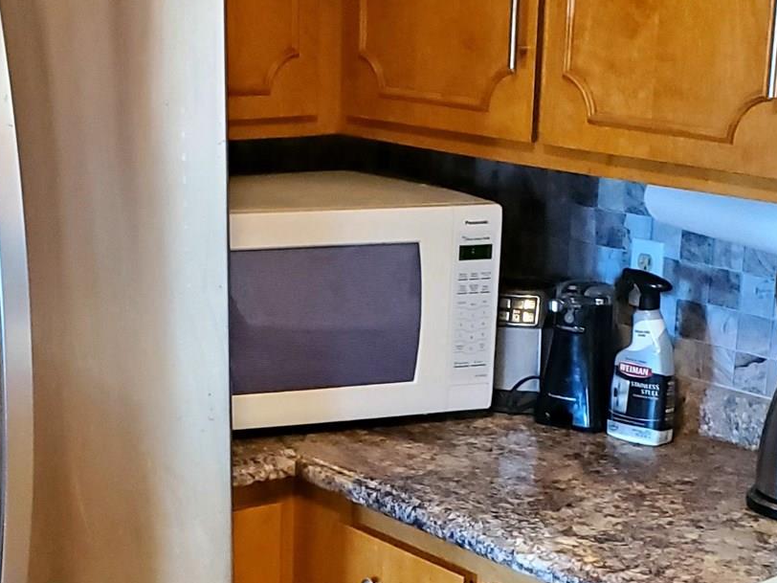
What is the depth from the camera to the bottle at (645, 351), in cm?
257.1
